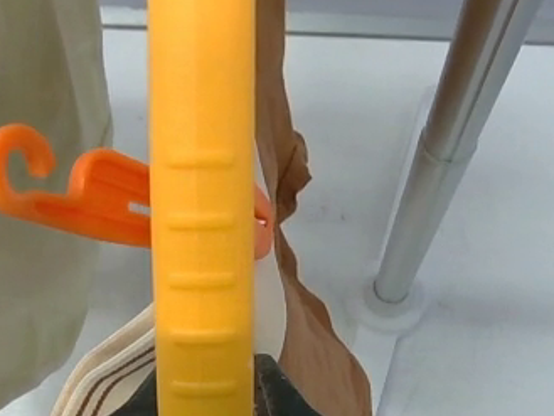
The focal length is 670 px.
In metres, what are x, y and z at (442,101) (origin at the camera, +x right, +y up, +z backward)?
(0.060, 0.039, -0.256)

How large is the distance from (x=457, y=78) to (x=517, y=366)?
0.332 meters

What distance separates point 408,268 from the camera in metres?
0.418

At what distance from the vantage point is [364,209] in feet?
1.815

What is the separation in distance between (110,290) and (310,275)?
162 mm

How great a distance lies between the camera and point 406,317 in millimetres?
489

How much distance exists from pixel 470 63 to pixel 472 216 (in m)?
0.341

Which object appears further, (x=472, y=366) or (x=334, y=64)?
(x=334, y=64)

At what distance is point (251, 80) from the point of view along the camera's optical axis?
0.068 m

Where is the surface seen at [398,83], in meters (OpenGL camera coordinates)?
(0.104, 0.107, -0.602)

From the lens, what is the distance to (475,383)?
1.631 feet

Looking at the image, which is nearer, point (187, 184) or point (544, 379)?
point (187, 184)

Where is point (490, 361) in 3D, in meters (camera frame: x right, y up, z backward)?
(0.160, -0.116, -0.504)

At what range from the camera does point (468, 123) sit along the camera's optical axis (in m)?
0.258

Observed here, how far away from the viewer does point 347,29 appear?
0.626 m

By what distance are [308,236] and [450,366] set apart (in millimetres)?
148

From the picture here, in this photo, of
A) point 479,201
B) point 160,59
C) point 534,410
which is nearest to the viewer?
point 160,59

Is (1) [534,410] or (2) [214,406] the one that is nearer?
(2) [214,406]

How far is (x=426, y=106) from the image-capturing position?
58.5 centimetres

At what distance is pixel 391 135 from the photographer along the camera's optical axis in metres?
0.581

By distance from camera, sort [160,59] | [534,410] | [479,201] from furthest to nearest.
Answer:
[479,201]
[534,410]
[160,59]

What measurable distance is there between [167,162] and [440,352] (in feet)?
1.554

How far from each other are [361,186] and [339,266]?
0.241 ft
